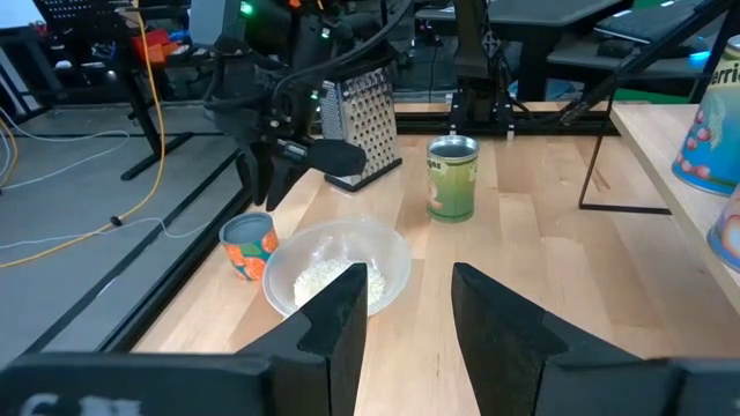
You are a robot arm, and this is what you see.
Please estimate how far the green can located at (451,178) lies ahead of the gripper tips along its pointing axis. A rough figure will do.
Approx. 0.36 m.

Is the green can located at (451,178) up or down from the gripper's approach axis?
Down.

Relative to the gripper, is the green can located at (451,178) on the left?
No.

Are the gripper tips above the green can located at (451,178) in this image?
No.

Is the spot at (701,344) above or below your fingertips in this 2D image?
Below.

